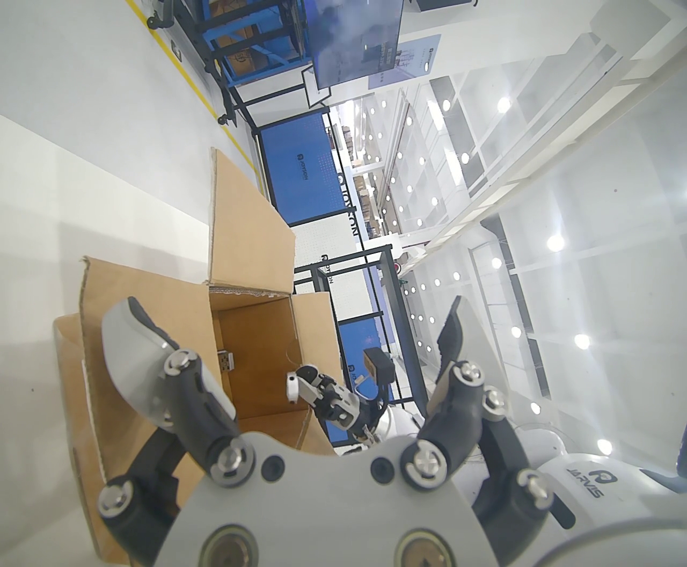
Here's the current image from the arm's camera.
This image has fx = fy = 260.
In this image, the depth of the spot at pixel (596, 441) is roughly 3.65 m.
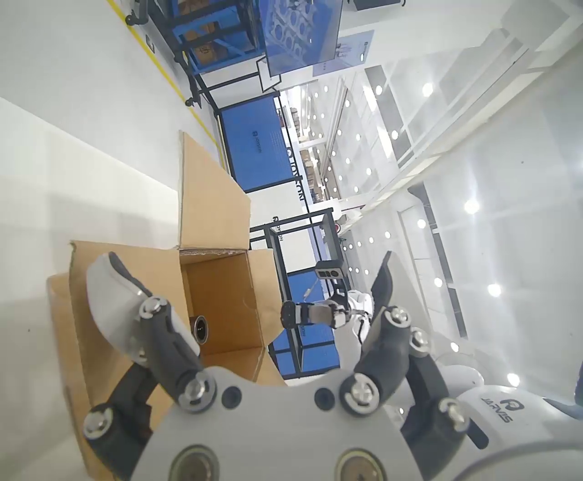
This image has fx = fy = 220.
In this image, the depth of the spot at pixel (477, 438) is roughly 0.31 m.
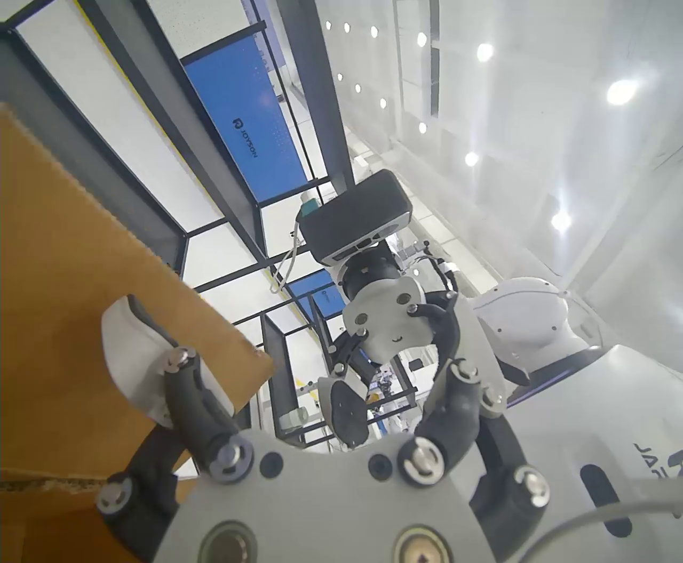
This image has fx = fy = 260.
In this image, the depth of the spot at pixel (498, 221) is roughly 4.60 m.
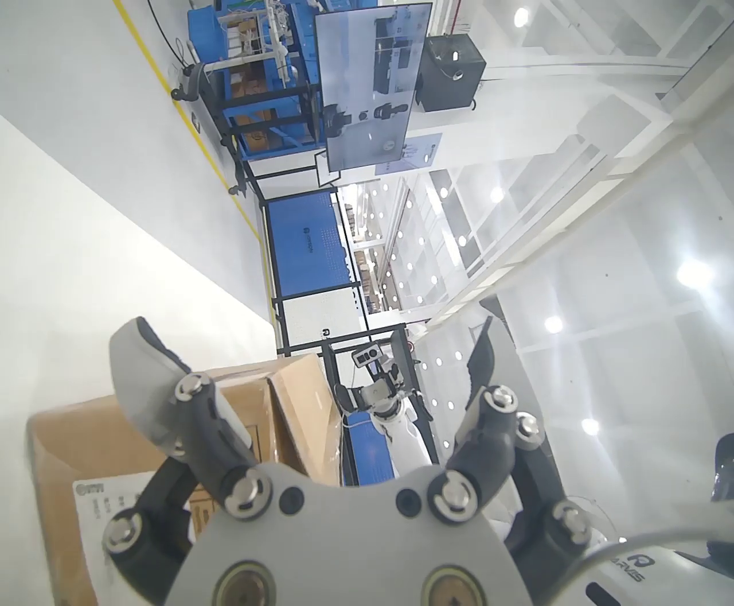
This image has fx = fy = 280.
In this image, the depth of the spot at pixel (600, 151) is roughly 3.64 m.
